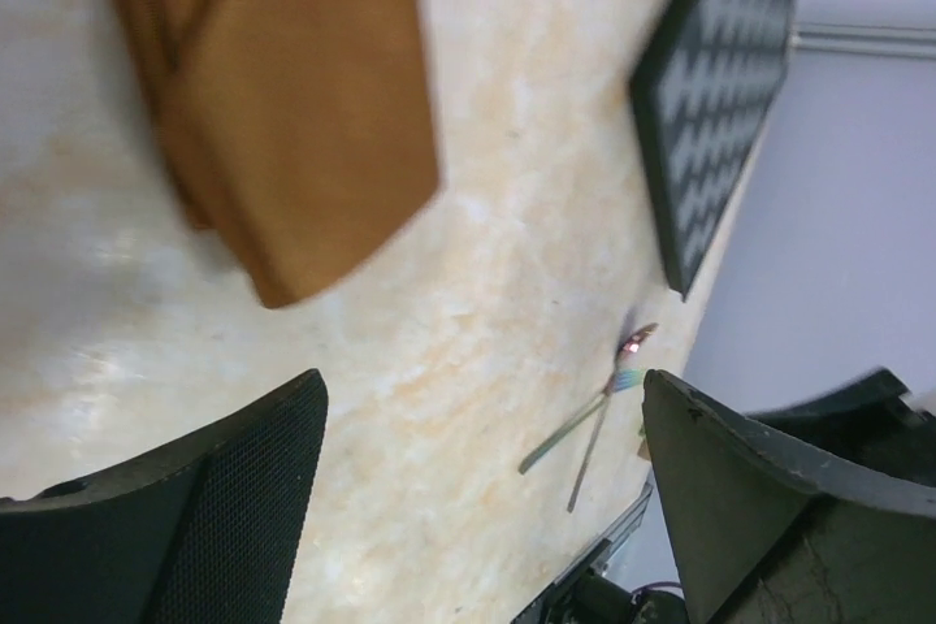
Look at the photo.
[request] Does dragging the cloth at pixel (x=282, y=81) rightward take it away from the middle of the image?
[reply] No.
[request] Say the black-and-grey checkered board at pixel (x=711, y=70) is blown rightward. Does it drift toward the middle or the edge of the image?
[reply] The edge.
